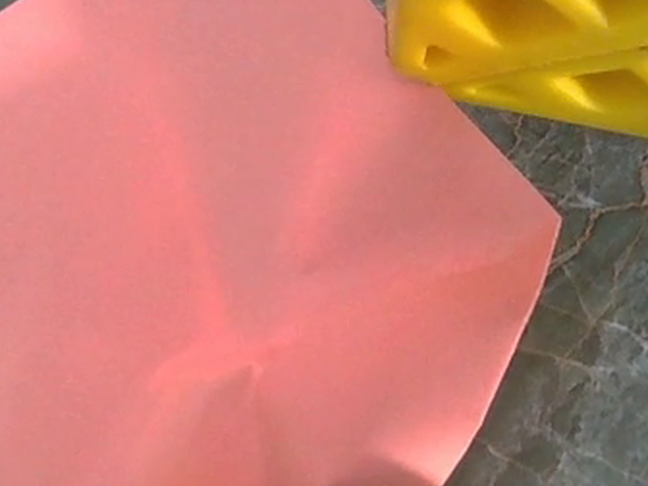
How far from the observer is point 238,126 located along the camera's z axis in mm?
138

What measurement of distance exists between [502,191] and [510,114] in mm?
18

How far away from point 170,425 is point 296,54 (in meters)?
0.07

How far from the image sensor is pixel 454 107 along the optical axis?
0.448 ft

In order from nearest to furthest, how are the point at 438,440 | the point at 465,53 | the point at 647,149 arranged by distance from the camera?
the point at 465,53, the point at 438,440, the point at 647,149

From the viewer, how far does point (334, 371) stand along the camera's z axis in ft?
0.39

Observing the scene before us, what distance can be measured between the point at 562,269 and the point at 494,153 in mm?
23

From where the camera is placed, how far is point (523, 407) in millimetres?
118

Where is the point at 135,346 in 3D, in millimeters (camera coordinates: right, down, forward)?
(-31, 17, 124)

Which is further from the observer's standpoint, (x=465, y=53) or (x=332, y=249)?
(x=332, y=249)

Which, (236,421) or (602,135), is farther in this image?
(602,135)

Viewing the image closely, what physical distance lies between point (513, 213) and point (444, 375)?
1.23 inches

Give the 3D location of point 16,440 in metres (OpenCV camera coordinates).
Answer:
(-0.049, 0.032, 0.120)

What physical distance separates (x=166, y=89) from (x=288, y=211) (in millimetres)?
35

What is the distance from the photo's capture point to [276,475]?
11.1 centimetres

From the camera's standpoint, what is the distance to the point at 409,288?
0.12 metres

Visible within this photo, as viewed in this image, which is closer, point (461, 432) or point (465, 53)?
point (465, 53)

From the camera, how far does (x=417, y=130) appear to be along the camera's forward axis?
0.442 ft

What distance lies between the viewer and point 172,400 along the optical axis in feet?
0.39

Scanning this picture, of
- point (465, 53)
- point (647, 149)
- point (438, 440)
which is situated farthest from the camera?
point (647, 149)

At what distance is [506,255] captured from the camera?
127mm

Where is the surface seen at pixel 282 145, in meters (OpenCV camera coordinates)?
(-0.007, -0.017, 0.136)

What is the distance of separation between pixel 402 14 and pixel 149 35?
0.08 m
